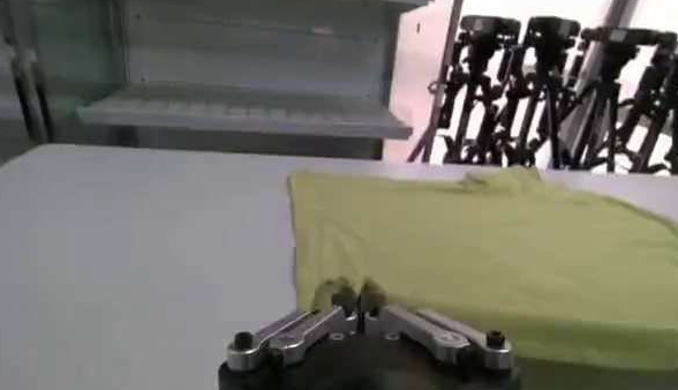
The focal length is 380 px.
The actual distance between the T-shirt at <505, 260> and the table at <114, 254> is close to 381 mm.
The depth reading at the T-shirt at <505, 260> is 400 mm.
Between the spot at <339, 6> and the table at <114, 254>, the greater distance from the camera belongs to the spot at <339, 6>.
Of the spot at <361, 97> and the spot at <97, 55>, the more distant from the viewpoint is the spot at <361, 97>.
